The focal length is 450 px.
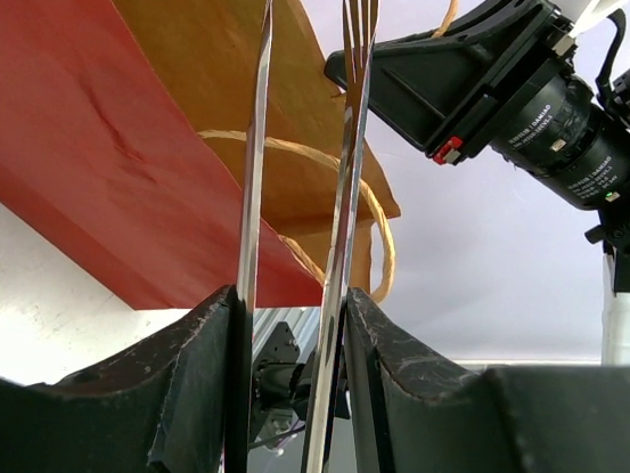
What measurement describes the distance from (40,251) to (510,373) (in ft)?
1.378

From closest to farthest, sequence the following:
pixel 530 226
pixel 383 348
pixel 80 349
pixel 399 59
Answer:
pixel 383 348, pixel 399 59, pixel 80 349, pixel 530 226

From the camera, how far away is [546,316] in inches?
29.50

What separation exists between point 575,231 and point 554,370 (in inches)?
28.35

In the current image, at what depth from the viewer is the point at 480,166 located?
0.655m

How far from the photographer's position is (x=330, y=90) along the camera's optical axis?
29.1cm

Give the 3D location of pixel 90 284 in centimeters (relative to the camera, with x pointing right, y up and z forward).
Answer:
(-20.9, -4.5, 40.9)

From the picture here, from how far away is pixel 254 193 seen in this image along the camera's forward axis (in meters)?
0.145

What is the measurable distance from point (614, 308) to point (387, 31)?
0.448 meters

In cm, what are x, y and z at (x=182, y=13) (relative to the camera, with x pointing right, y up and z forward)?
(-8.8, 14.8, 29.6)

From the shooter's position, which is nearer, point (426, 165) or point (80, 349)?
point (80, 349)

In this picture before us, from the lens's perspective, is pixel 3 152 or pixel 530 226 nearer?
pixel 3 152

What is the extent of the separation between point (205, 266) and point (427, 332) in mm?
643

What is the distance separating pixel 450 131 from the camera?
0.886ft

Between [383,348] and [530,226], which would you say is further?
[530,226]

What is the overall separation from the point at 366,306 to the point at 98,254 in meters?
0.306

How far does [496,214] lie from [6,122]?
628mm

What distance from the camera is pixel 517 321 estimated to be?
776 mm

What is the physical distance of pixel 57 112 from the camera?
218mm

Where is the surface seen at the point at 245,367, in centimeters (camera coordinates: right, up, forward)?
(-2.0, -3.7, 12.6)

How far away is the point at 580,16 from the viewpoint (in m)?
0.240

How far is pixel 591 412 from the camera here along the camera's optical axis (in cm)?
3.2

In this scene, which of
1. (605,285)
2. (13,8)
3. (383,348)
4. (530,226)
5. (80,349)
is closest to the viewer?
(383,348)
